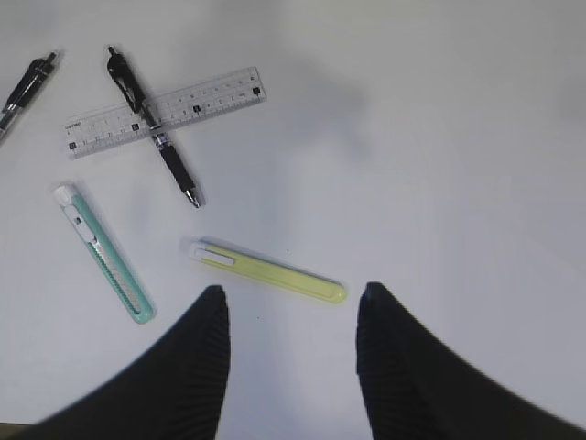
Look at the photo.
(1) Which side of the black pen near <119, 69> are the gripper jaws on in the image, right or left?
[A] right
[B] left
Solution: [A]
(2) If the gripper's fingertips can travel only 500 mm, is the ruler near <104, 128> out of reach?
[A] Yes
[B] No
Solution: [B]
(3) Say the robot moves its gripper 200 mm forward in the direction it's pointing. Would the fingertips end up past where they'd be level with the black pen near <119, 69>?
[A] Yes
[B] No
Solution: [B]
